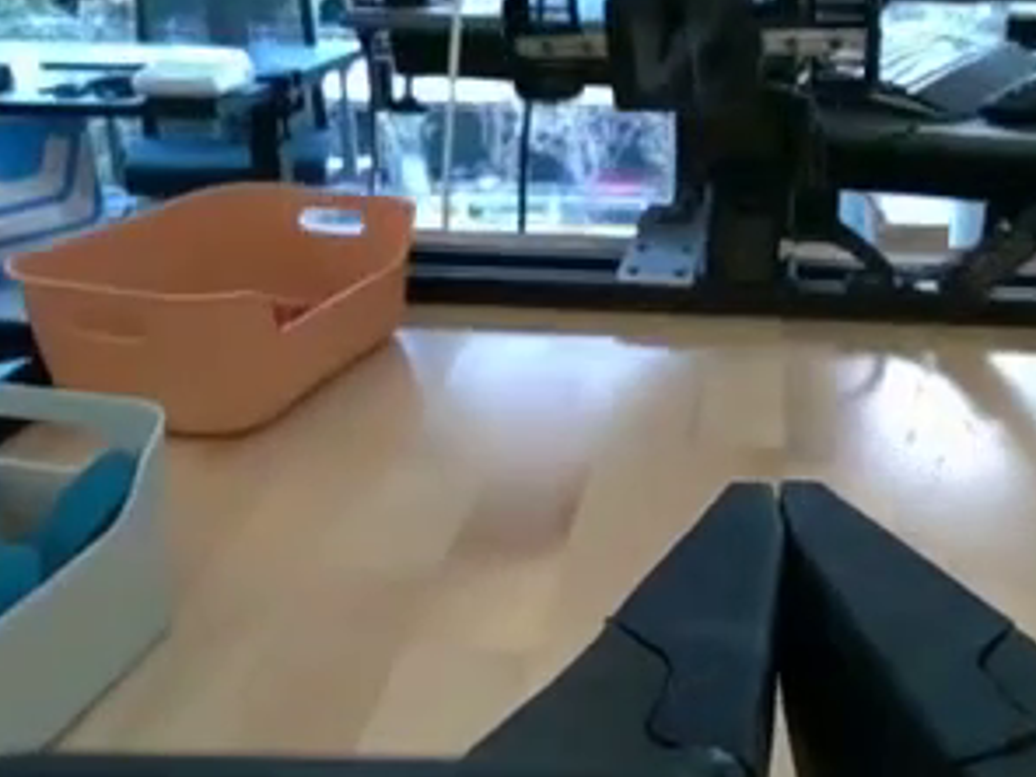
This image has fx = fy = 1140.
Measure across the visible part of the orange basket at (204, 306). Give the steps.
Physical span: about 21.0 cm
Edge pixels: (52, 371), (412, 244)
Span in the image = sqrt((412 - 52)^2 + (371 - 244)^2) = 382 px
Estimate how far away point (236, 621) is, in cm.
41.8
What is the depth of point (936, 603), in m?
0.078
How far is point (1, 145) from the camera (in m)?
3.202
